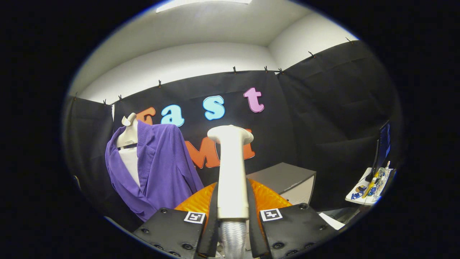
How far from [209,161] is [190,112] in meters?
0.557

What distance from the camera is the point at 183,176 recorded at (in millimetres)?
361

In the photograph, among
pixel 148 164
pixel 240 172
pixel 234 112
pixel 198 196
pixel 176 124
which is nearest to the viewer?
pixel 198 196

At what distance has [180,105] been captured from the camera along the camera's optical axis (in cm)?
101.6

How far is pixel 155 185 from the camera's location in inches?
12.51

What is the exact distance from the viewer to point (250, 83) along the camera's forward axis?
1.195 meters

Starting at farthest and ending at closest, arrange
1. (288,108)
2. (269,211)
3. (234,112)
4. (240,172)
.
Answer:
(288,108)
(234,112)
(240,172)
(269,211)

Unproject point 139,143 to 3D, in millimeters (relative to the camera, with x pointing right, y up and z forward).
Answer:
(-342, -40, 325)

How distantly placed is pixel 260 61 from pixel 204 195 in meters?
1.924

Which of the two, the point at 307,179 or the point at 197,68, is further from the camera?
the point at 197,68

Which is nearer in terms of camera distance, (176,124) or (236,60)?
(176,124)

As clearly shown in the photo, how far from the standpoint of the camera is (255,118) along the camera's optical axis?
1.164 m

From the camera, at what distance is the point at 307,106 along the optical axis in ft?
3.442

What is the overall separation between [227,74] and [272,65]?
87.0 cm

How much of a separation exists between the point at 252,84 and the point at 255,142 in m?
0.728

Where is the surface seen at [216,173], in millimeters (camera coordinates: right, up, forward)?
(-158, -417, 1044)

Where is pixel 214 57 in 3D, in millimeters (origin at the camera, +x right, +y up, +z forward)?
(-246, 1177, 1249)

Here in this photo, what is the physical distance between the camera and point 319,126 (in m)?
0.945

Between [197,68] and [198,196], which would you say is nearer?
[198,196]

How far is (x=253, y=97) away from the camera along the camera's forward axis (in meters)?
1.179

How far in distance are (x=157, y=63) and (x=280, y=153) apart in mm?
2032

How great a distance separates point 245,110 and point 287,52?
4.605ft

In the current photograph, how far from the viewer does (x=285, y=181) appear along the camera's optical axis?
522 mm
